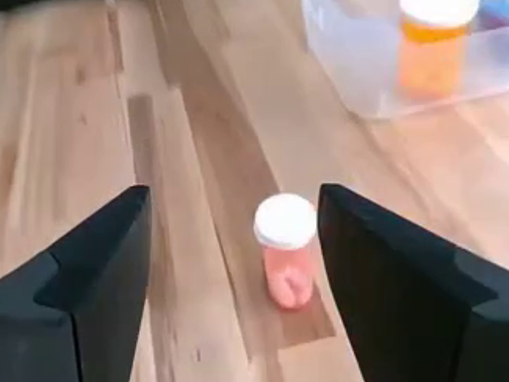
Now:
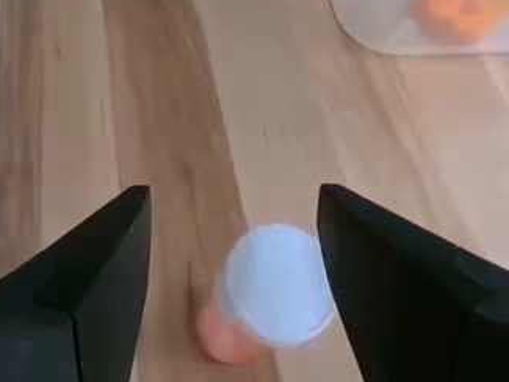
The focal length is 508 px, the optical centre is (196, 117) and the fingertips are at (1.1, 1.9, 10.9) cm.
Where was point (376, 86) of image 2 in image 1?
[377, 141]
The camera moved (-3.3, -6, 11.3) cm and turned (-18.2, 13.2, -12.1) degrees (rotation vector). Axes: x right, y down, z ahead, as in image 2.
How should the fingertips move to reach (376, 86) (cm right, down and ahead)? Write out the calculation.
In image 1: (377, 141)
Lens distortion: small
Without the rotation = (377, 141) rotated by (18.2, -13.2, 12.1) degrees = (264, 5)
Disparity in x = 264 − 376 = -112 px
Pixels from centre = 264 − 196 = 68 px
Depth = (focal length × move right − pixels from centre × move ahead) ÷ disparity = (508 × (-3.3) − 68 × 11.3) ÷ (-112) = (-1676.4 − 768.4) ÷ (-112) = -2444.8 ÷ (-112) = 21.8 cm
Right of the camera = (x − centre x) × depth ÷ focal length = (376 − 196) × 21.8 ÷ 508 = 7.7 cm
Down from the camera = (y − centre y) × depth ÷ focal length = (86 − 117) × 21.8 ÷ 508 = -1.3 cm
From the fingertips = (right, down, depth) − fingertips = (7.7, -1.3, 21.8) − (1.1, 1.9, 10.9) = (6.6, -3.2, 10.9) cm
Between the fingers? no
